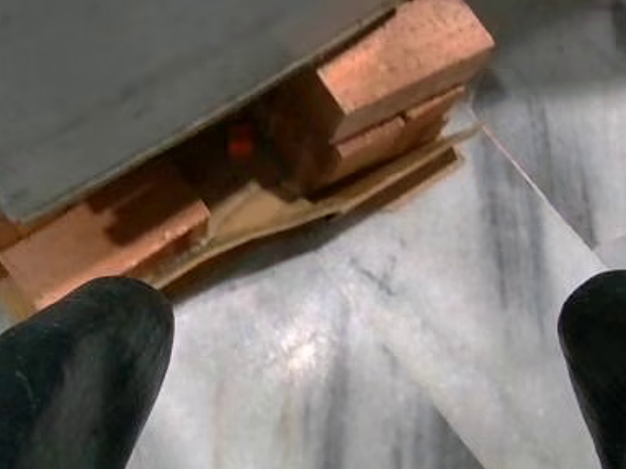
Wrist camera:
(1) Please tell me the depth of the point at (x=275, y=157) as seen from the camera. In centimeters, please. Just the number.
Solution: 79
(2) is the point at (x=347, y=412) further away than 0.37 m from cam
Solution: Yes
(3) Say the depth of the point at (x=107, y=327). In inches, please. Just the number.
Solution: 3
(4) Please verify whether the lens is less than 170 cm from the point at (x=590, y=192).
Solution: Yes
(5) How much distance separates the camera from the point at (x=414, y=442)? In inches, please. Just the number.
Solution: 28
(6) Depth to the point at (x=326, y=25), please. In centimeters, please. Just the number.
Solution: 58
